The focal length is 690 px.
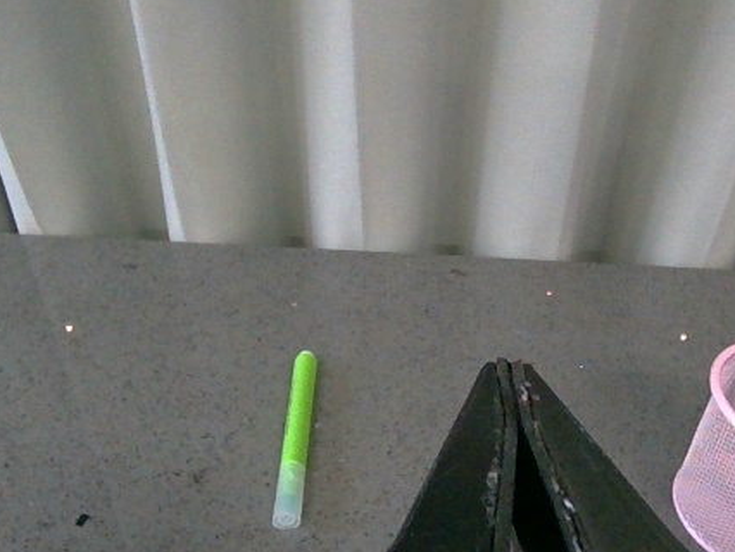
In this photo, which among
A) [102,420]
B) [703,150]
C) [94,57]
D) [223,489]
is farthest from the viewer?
[94,57]

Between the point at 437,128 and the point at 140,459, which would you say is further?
the point at 437,128

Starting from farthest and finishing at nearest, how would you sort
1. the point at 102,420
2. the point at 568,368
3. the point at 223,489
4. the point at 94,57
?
1. the point at 94,57
2. the point at 568,368
3. the point at 102,420
4. the point at 223,489

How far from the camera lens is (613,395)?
474 millimetres

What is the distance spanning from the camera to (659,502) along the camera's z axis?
15.81 inches

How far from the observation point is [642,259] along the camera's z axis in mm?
628

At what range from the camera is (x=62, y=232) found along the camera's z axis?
25.86 inches

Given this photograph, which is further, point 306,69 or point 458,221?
point 458,221

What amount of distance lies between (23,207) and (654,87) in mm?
556

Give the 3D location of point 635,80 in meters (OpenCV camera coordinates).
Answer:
(0.223, -0.163, 0.546)

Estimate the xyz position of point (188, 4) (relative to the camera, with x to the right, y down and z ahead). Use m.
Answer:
(-0.130, -0.200, 0.510)

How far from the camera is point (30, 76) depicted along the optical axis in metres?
0.566

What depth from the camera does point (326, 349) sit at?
51.9cm

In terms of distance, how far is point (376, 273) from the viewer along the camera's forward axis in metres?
0.600

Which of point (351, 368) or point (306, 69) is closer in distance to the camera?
point (351, 368)

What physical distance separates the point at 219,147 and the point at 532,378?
1.755ft

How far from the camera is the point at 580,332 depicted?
531 mm

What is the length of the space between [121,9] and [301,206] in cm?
21.8

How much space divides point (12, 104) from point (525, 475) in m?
0.596

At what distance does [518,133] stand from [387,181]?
0.386 ft

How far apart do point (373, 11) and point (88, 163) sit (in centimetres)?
30.6

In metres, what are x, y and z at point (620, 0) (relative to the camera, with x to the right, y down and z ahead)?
(0.188, -0.205, 0.486)

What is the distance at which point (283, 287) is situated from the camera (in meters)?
0.584
